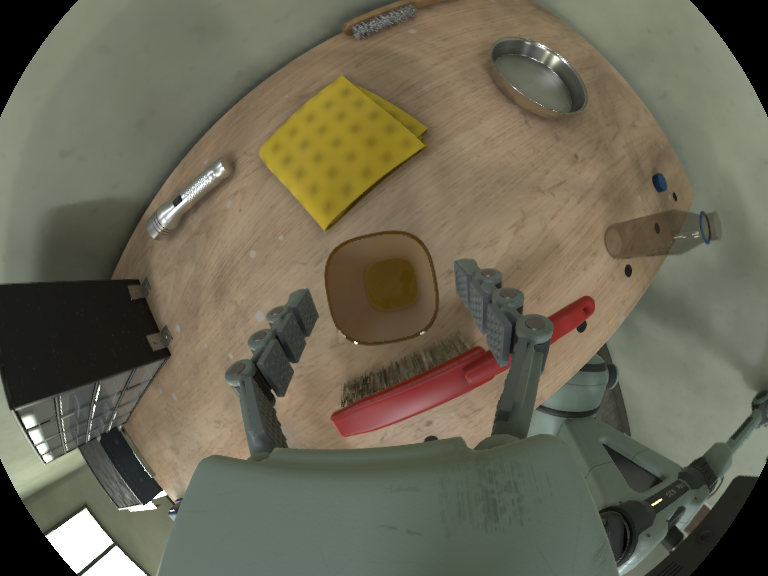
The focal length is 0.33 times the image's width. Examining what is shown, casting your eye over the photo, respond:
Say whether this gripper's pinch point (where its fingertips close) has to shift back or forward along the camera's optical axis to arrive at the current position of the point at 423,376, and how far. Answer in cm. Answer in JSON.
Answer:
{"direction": "forward", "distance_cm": 6.3}

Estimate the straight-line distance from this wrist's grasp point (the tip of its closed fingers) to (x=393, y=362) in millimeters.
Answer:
145

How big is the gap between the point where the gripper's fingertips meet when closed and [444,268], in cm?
13.4

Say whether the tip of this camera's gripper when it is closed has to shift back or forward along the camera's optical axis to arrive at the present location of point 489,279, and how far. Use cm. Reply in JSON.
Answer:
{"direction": "back", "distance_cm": 3.1}

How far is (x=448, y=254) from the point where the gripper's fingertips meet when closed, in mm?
139

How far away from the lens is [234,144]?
280mm

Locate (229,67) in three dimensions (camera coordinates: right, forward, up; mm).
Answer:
(-226, 219, 322)

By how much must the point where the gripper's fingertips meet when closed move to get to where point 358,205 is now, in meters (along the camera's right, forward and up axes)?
(-0.027, 0.119, 0.097)

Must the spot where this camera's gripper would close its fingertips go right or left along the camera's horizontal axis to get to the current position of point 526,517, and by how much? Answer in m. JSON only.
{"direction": "right", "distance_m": 0.022}

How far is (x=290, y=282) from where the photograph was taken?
0.279m

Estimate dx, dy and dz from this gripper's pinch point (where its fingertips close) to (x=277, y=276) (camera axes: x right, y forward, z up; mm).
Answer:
(-125, 130, 19)

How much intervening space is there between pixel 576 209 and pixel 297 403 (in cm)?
43.1

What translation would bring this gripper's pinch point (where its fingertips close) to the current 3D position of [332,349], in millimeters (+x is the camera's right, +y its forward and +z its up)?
(-58, 128, -64)

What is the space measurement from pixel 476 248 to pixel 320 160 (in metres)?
0.201

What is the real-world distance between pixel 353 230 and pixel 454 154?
0.147 m

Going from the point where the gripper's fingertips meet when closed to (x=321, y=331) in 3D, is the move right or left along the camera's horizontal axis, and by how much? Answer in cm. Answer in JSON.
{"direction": "left", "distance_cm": 7.0}

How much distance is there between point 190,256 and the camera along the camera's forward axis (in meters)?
0.292

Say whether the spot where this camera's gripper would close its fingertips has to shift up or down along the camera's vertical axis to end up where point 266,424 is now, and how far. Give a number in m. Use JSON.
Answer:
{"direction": "down", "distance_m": 0.039}

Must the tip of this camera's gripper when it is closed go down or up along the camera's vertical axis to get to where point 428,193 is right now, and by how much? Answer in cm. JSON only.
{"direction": "up", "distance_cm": 10.9}

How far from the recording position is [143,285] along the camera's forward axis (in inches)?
11.98
